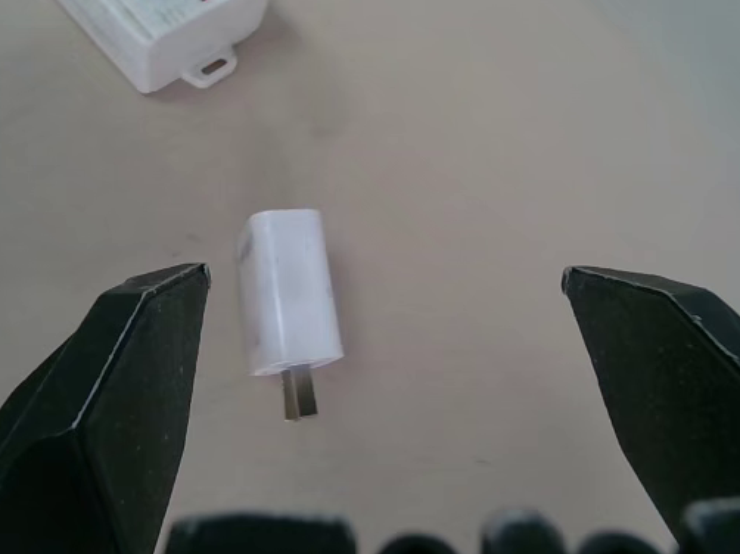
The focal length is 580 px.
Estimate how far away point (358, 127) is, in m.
0.227
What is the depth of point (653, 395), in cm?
7.7
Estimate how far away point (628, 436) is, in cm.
8.3
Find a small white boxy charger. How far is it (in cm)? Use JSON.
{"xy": [288, 308], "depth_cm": 17.2}
